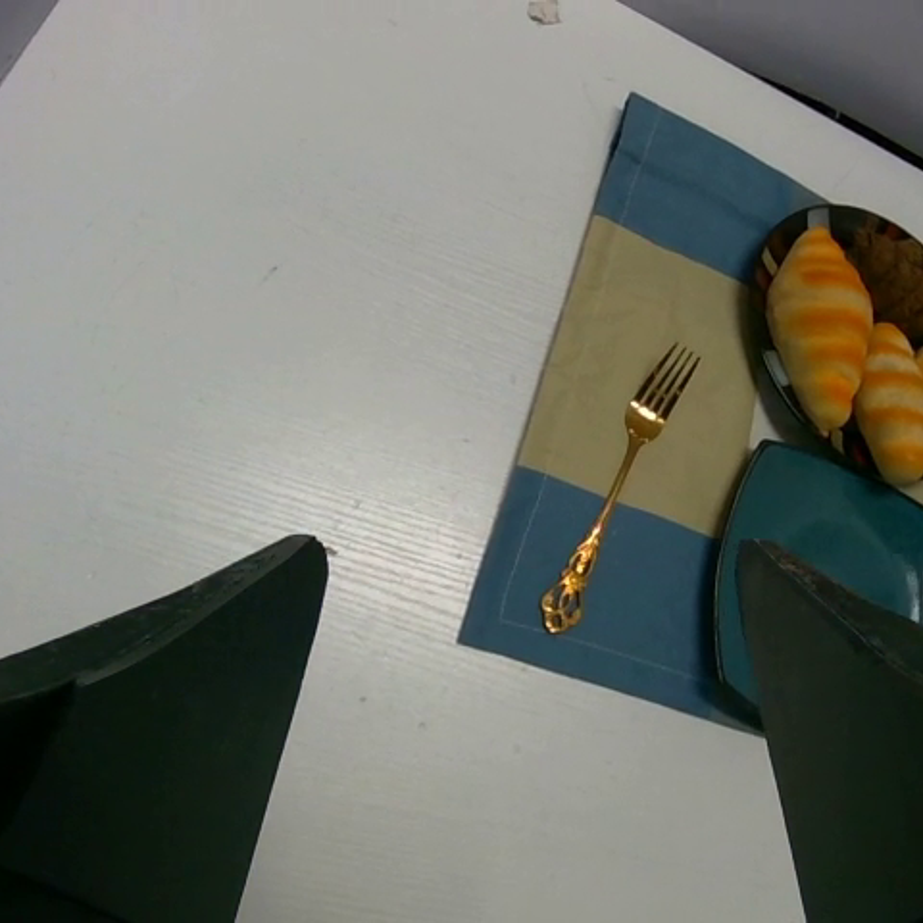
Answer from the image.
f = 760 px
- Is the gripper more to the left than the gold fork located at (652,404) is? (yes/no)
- yes
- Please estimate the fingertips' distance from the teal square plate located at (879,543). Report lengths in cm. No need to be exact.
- 43 cm
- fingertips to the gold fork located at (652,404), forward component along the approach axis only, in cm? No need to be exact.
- 27 cm
